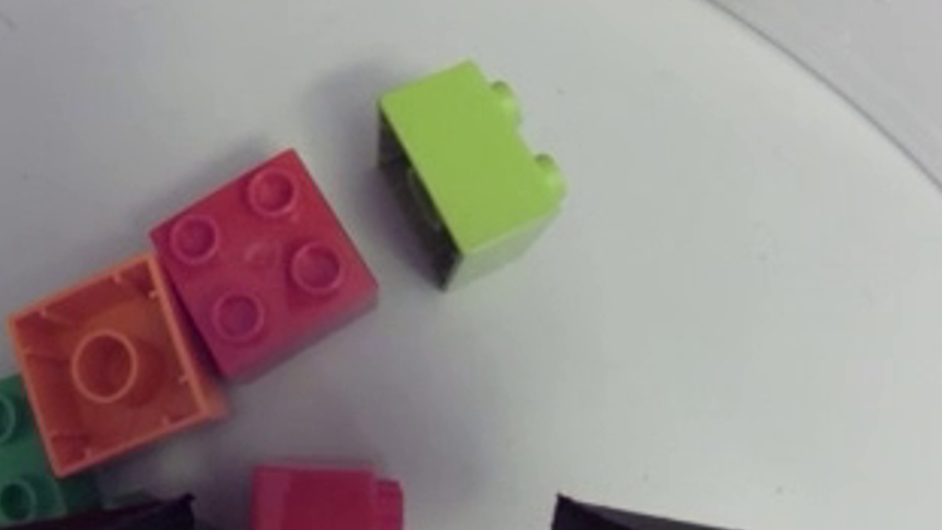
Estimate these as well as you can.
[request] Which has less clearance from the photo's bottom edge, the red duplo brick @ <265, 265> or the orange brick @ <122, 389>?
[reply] the orange brick
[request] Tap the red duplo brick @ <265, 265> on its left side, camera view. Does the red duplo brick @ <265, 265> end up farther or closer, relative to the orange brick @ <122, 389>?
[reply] farther
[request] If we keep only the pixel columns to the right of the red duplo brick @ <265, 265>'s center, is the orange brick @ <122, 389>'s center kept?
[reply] no
